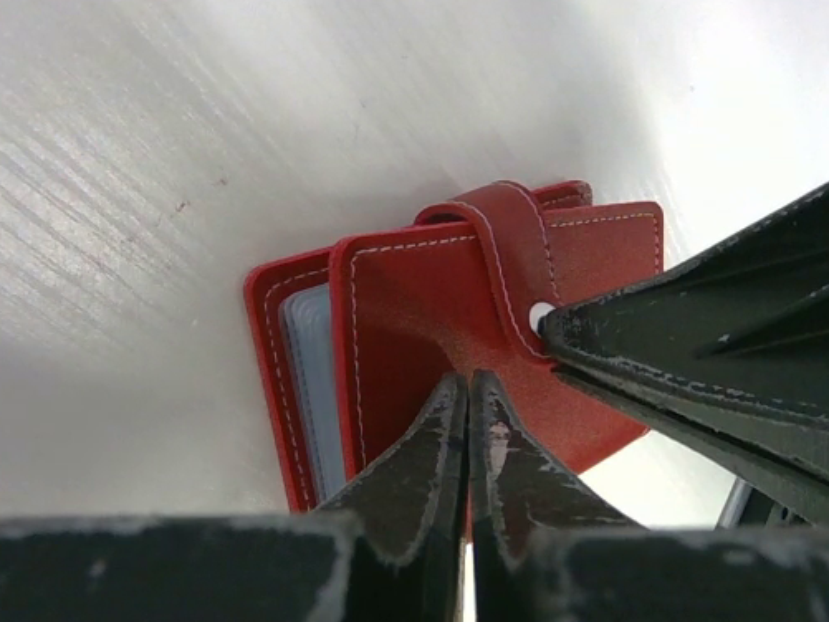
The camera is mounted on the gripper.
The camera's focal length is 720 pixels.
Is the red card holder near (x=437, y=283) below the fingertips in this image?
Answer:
Nope
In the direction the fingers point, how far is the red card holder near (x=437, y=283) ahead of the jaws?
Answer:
1.0 centimetres
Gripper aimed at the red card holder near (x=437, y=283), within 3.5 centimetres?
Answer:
Yep
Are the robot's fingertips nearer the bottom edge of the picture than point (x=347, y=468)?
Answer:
Nope
